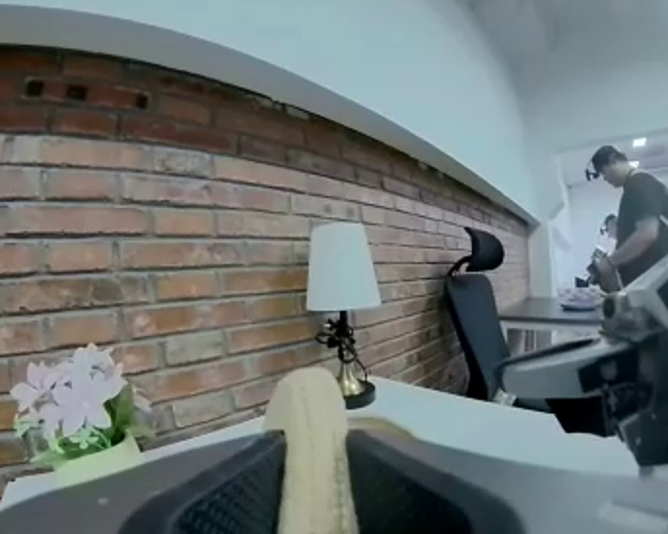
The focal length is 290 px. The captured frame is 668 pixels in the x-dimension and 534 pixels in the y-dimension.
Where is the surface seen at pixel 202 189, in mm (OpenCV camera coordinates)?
(-251, -154, 528)

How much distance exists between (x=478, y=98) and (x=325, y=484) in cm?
185.6

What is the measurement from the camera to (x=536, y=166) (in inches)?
98.62

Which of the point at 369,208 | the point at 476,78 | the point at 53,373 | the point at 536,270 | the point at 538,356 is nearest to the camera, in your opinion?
the point at 538,356

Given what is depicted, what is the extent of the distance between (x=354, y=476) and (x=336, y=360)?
0.668 metres

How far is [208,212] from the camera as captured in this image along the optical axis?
53.3cm

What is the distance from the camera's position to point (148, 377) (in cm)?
42.4

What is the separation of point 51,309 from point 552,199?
10.867 ft

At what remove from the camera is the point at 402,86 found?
0.828 metres

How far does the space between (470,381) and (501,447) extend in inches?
25.11

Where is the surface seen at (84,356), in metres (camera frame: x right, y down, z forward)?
(-0.327, 0.114, 0.297)

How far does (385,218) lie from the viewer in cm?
93.0

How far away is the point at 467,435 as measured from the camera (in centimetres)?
44.8

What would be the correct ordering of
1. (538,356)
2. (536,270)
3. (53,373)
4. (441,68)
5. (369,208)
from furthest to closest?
(536,270) > (441,68) > (369,208) > (53,373) > (538,356)

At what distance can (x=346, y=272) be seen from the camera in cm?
58.1

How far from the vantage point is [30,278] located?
311mm

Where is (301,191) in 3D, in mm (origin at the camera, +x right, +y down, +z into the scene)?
(-76, -185, 701)

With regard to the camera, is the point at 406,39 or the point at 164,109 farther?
the point at 406,39

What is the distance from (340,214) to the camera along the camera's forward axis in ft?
2.589

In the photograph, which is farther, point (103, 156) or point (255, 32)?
point (255, 32)

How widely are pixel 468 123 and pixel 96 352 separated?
59.89 inches

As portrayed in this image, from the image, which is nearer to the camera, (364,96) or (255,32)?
(255,32)

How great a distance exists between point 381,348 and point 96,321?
739mm
